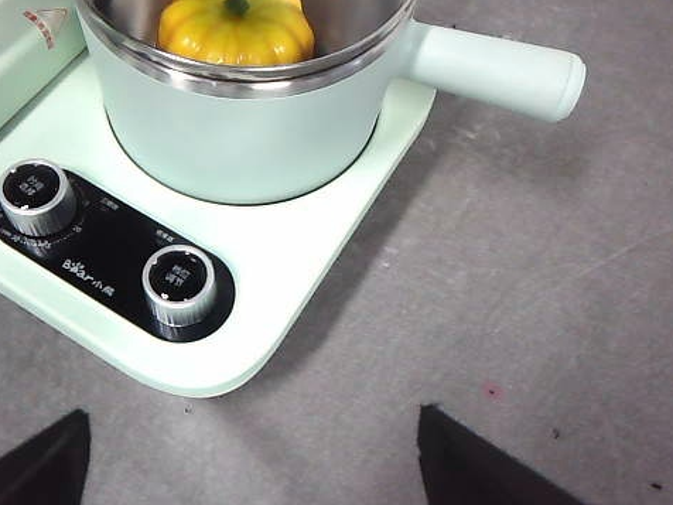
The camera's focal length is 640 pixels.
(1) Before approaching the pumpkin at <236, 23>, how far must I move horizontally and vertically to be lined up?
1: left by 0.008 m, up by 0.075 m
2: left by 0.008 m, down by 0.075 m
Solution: 1
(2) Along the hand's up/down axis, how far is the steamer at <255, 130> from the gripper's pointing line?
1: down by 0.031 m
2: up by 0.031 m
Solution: 2
